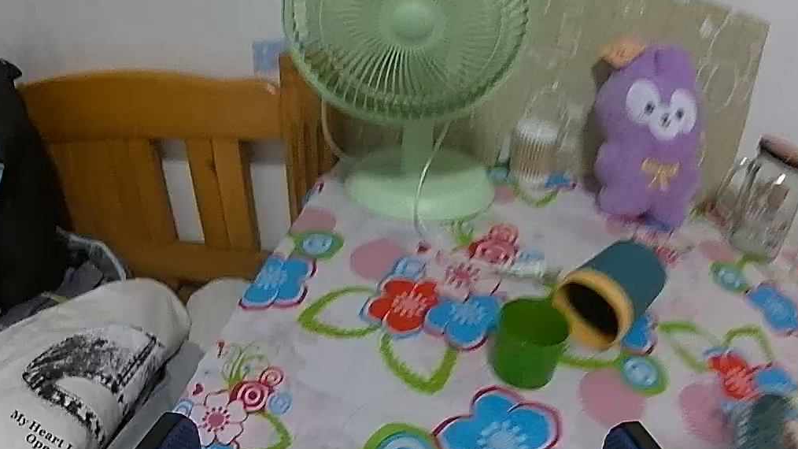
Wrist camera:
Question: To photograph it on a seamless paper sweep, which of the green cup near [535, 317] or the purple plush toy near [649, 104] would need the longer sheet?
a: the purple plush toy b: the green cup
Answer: a

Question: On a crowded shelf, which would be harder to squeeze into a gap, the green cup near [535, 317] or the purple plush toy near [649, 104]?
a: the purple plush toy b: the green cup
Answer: a

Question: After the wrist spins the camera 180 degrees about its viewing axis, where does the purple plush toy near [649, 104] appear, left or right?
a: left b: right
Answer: a

